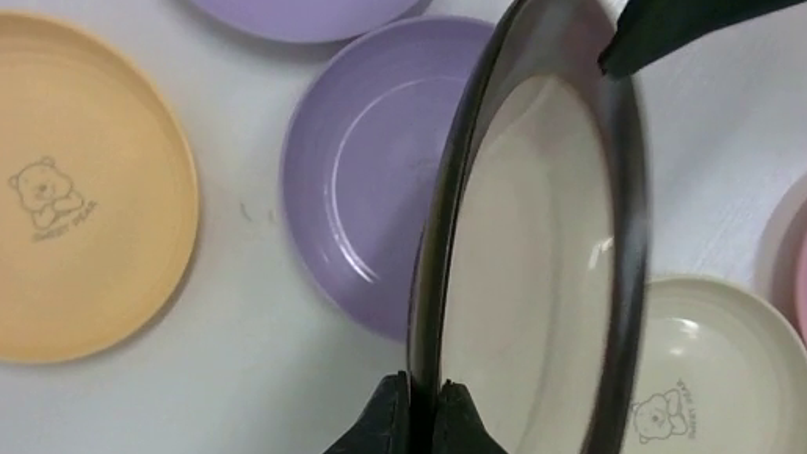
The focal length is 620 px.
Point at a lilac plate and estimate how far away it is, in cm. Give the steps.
Location: (372, 122)
Edges: (329, 296), (407, 20)
Apparent span = sqrt((407 - 329)^2 + (296 - 20)^2) = 287 px
Real span ≈ 17.5 cm
Depth = focal length * real span / apparent span = 620 * 17.5 / 287 = 37.8 cm
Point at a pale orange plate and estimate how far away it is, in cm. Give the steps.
Location: (79, 169)
Edges: (80, 32), (80, 356)
Apparent span = 356 - 32 = 324 px
Real span ≈ 19.0 cm
Depth = focal length * real span / apparent span = 620 * 19.0 / 324 = 36.4 cm
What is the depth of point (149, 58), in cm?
37.0
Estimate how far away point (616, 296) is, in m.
0.289
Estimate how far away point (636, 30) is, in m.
0.162
